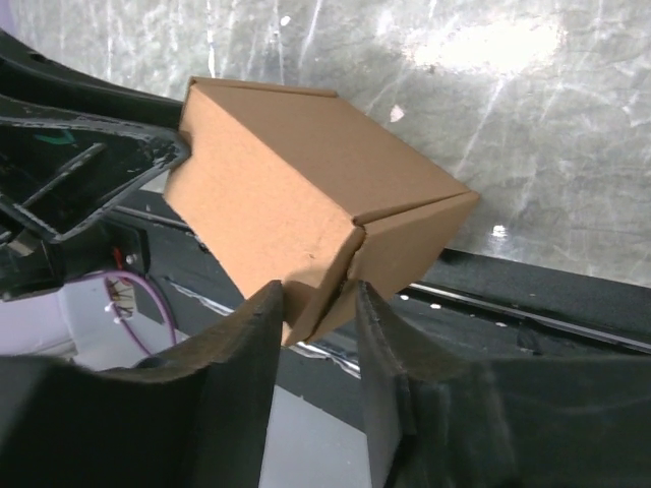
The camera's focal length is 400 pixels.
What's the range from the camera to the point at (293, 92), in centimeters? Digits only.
21.4
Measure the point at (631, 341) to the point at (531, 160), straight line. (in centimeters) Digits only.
9.3
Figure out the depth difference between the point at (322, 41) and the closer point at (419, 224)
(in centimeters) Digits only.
8.7
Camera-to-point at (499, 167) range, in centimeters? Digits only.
19.5
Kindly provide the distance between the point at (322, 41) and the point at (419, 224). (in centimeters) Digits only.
15.1
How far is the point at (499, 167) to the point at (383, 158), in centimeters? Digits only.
5.8
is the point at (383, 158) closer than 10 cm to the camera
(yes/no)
no
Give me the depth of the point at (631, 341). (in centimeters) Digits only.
17.8
